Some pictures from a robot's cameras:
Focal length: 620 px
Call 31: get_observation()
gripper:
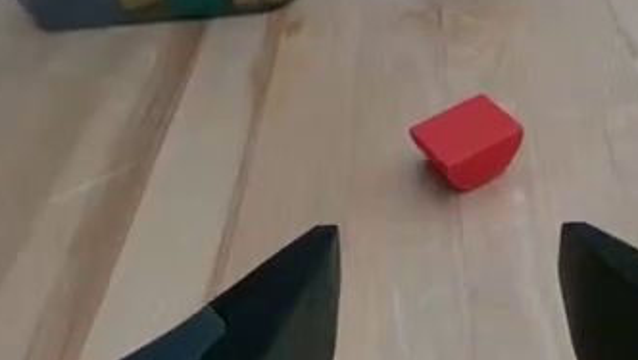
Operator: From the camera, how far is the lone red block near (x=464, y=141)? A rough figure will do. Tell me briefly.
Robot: Around 25 cm.
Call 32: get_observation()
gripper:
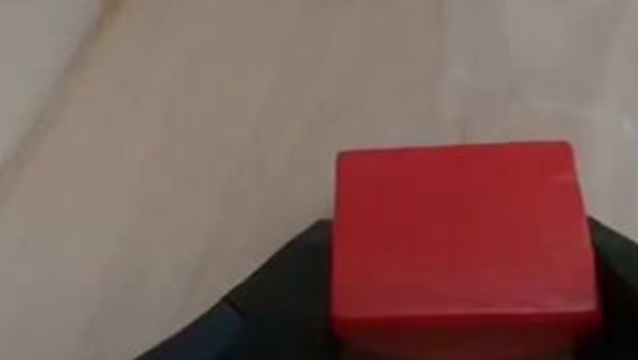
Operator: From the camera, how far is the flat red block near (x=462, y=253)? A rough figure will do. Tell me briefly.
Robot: 9 cm or so.
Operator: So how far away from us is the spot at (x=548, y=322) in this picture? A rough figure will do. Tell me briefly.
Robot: The depth is 8 cm.
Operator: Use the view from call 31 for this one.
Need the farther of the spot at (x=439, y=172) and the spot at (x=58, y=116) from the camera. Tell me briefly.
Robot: The spot at (x=58, y=116), it's more distant.
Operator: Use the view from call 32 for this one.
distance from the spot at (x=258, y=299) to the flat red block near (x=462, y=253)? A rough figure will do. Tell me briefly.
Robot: The distance is about 3 cm.
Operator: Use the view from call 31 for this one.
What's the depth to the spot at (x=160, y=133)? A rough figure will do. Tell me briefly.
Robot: Its depth is about 32 cm.
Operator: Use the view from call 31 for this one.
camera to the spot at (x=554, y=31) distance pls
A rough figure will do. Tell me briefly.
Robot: Estimated at 32 cm.
